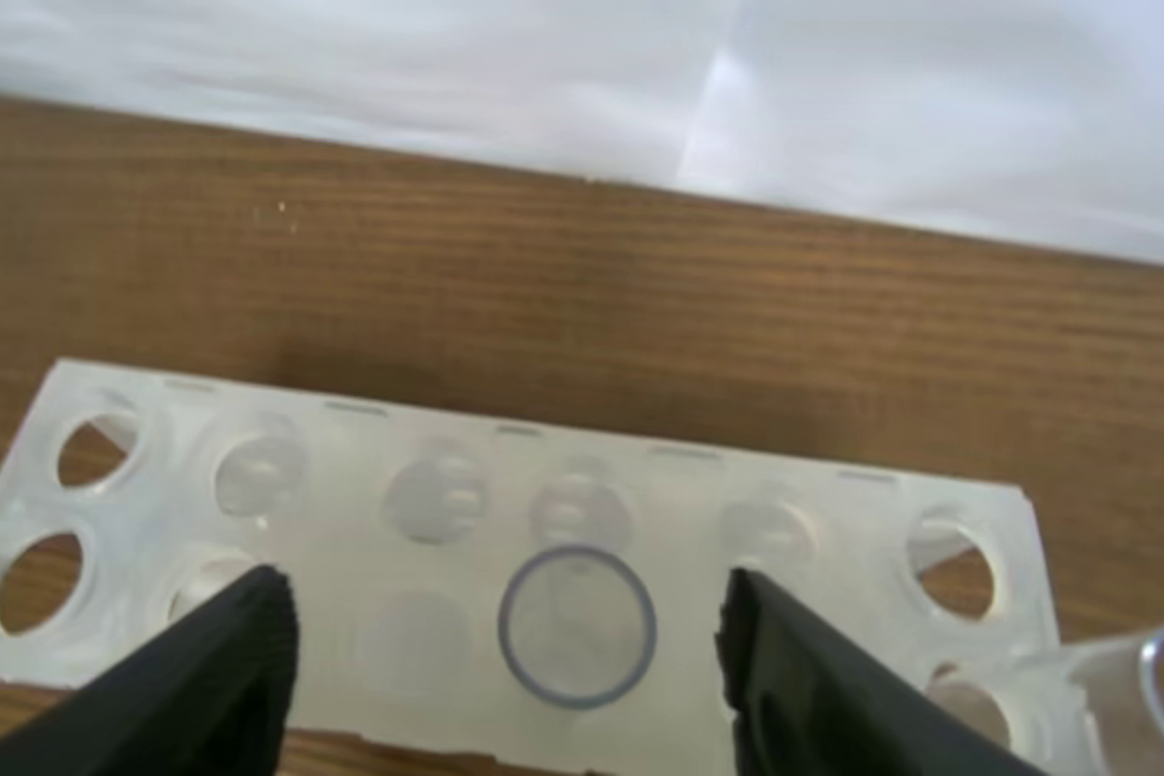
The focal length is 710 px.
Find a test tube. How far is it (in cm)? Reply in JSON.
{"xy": [578, 621], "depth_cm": 11.6}
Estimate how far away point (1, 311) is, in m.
0.251
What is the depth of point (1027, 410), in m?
0.235
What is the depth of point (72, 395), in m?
0.134
